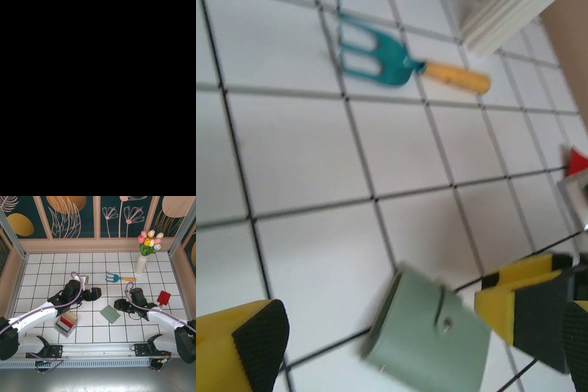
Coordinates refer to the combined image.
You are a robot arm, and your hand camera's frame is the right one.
- Is the separation between the card holder seen at (421, 331) and the tool tip below 20 inches?
- yes
